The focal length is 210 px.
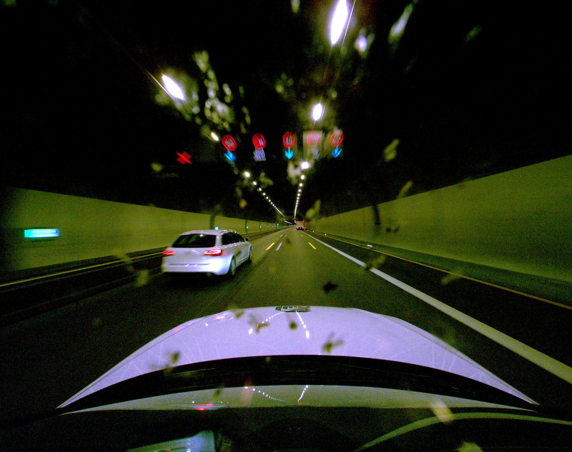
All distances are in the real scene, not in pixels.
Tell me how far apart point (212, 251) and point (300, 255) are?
6603mm

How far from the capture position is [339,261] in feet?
30.5

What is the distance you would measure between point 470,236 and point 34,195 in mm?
16680

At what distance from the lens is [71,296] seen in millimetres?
4449

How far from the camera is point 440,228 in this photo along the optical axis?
9.71 meters

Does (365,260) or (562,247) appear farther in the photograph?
(365,260)

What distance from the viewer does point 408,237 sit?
12178mm

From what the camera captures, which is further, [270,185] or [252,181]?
[270,185]

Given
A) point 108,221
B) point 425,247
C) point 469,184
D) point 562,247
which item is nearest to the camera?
point 562,247

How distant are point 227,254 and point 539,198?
342 inches

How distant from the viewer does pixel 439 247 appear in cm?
947

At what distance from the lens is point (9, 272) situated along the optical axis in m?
7.28

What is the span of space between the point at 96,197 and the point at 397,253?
15392 mm

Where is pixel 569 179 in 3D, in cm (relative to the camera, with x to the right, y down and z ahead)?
(673, -107, 516)

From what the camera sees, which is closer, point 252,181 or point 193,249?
point 193,249

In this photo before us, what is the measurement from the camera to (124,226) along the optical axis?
12885 mm

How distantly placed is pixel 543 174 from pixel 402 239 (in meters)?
7.48

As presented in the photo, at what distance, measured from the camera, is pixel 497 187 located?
6.92m

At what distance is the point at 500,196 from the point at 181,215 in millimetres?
20742

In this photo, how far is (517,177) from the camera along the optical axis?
627 cm

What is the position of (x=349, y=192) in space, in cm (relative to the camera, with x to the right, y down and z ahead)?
(576, -311, 2073)

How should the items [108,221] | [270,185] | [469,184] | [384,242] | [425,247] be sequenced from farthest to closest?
[270,185] → [384,242] → [108,221] → [425,247] → [469,184]

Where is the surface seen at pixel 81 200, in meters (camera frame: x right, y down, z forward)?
(-9.81, -1.14, 10.06)
